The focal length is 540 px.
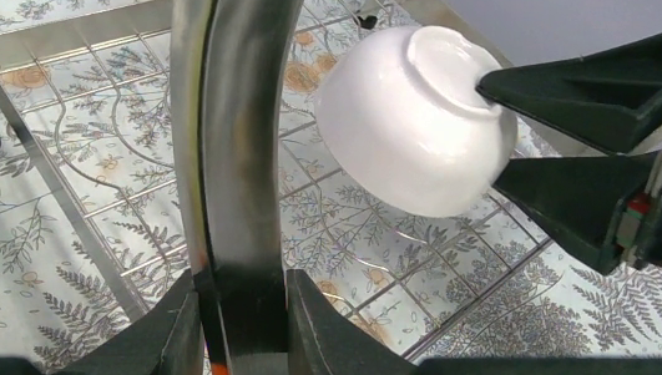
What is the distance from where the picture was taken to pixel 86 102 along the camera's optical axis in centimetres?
38.1

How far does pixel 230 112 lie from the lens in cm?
9.4

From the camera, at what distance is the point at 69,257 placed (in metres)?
0.309

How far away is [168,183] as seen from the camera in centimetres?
36.6

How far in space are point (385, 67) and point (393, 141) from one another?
0.036 m

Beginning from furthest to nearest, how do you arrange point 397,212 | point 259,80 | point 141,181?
1. point 397,212
2. point 141,181
3. point 259,80

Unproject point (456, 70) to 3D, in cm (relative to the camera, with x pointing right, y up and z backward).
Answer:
(6.1, 5.7, -27.6)

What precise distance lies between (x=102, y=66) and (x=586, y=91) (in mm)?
332

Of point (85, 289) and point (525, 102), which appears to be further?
point (85, 289)

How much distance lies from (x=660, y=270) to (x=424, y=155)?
0.344 meters

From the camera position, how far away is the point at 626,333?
440 mm

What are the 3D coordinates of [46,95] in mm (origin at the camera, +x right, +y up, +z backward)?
(-209, 68, -371)

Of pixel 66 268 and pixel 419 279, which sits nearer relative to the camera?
pixel 66 268

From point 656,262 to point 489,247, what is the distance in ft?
0.563

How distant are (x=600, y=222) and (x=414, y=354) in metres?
0.140

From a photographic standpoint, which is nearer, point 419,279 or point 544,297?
point 419,279

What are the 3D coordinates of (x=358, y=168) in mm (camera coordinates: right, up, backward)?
(13, 9, -272)

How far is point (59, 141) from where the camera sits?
353 millimetres

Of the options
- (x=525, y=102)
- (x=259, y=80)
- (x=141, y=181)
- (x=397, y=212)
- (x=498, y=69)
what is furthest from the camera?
(x=397, y=212)

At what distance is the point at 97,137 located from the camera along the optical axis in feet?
1.200

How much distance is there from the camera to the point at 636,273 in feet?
1.586

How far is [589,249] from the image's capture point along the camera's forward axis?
11.33 inches

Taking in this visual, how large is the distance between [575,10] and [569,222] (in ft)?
1.282
